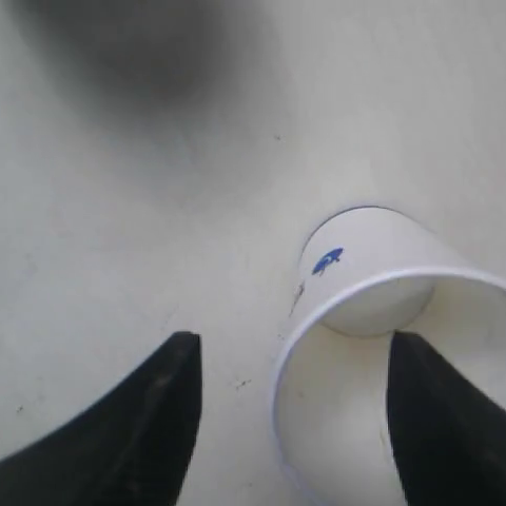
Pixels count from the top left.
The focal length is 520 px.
### Please report the distance between the fingertips and the paper cup seen at x=383, y=248.
3.7 cm

